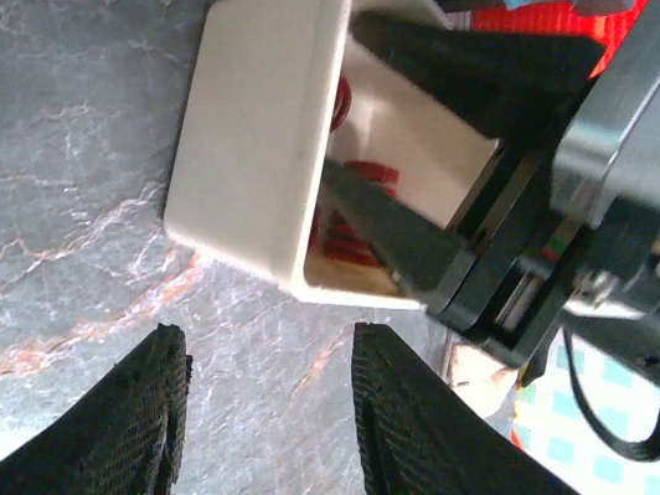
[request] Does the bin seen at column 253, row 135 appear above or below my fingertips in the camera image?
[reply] Above
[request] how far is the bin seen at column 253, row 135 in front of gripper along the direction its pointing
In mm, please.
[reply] Roughly 75 mm
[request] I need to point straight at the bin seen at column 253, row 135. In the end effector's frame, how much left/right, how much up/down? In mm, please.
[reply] Left: 8 mm and up: 25 mm
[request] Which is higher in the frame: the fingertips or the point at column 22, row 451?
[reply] The fingertips
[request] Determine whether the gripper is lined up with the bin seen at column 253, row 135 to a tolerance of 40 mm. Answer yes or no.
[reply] Yes
